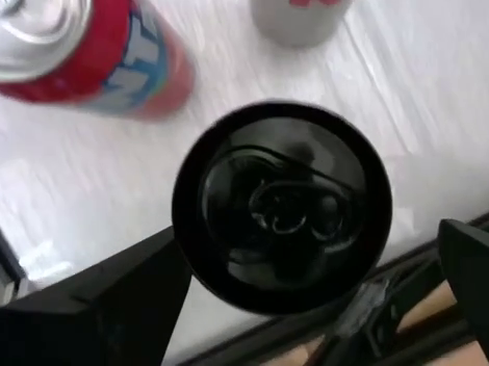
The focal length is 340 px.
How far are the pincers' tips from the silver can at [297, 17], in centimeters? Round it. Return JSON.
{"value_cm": 13}
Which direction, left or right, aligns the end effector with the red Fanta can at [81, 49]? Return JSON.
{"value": "left"}
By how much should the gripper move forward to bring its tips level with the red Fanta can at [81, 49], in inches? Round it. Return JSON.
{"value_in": 1}
